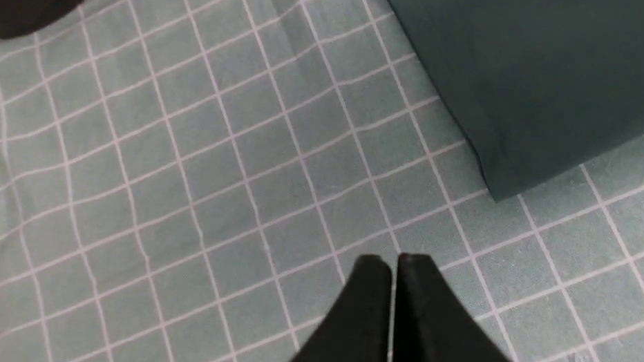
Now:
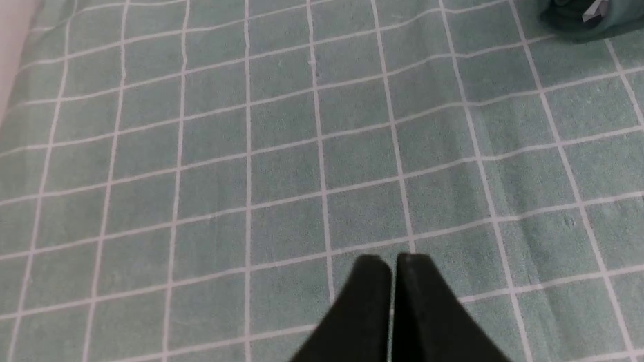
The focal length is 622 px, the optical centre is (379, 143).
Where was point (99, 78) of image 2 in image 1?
[70, 288]
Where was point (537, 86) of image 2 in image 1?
[468, 251]
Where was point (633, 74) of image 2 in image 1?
[546, 232]
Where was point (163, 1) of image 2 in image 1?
[103, 191]
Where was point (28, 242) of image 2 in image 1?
out of view
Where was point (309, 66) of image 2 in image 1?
[263, 254]
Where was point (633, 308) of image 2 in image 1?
out of view
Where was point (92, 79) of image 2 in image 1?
[63, 290]
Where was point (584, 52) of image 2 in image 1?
[502, 212]
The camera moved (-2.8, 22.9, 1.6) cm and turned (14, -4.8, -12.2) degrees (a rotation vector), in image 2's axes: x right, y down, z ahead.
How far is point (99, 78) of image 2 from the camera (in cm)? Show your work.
In image 1: (70, 288)
Lens distortion: small
With the camera's turn undone = (70, 288) rotated by (-14, 4.8, 12.2) degrees = (71, 382)
Disparity in y = 382 - 78 = 304 px
Pixels from centre = 382 - 143 = 239 px
Depth = (focal length * move down - pixels from centre * move ahead) / disparity = (622 * 22.9 - 239 * 1.6) / 304 = (14243.8 - 382.4) / 304 = 13861.4 / 304 = 45.6 cm
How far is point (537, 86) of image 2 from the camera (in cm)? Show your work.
In image 1: (468, 251)
Lens distortion: small
With the camera's turn undone = (468, 251) rotated by (-14, 4.8, 12.2) degrees = (487, 444)
Disparity in y = 444 - 86 = 358 px
Pixels from centre = 444 - 143 = 301 px
Depth = (focal length * move down - pixels from centre * move ahead) / disparity = (622 * 22.9 - 301 * 1.6) / 358 = (14243.8 - 481.6) / 358 = 13762.2 / 358 = 38.4 cm
